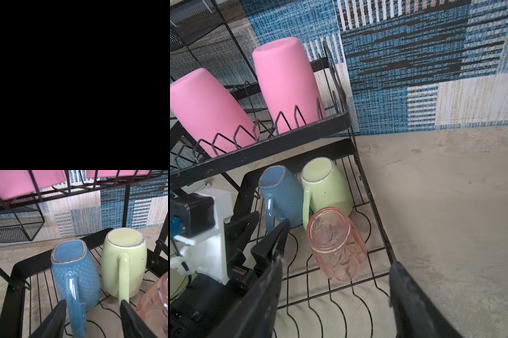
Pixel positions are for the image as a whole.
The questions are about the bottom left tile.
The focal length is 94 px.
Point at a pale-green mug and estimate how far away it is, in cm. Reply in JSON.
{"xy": [123, 263], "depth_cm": 12.9}
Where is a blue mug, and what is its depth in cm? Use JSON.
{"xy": [75, 268], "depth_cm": 11.9}
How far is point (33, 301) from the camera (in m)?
0.20
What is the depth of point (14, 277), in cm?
19.4
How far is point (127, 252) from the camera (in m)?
0.13
